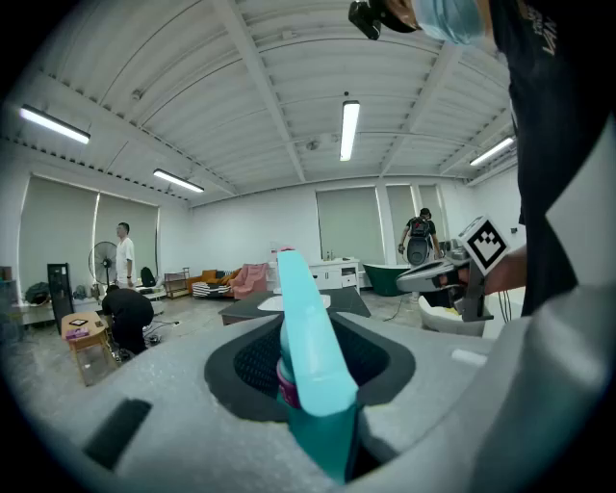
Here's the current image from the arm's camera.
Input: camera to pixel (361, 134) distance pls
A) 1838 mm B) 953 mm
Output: A
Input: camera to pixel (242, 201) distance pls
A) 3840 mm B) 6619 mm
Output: A
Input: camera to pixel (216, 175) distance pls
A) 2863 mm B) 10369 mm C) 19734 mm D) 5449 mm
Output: A
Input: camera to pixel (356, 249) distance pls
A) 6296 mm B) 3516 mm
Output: B
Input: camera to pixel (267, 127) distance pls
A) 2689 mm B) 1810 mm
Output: B
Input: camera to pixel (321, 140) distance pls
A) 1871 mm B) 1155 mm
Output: A
